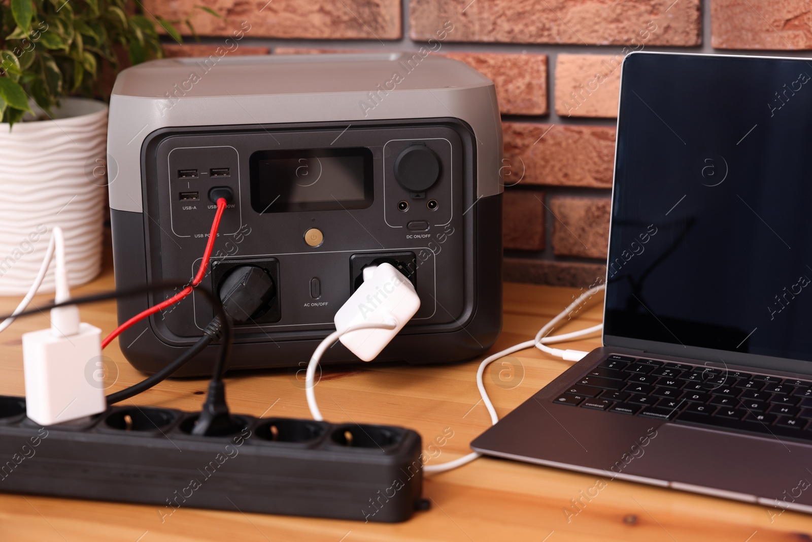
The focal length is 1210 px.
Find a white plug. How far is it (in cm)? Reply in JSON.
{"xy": [62, 360], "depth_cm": 66.4}
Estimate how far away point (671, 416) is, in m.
0.72
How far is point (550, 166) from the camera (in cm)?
102.0
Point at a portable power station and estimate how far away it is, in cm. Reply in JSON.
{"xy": [308, 199], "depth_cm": 79.8}
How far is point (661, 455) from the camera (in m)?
0.68
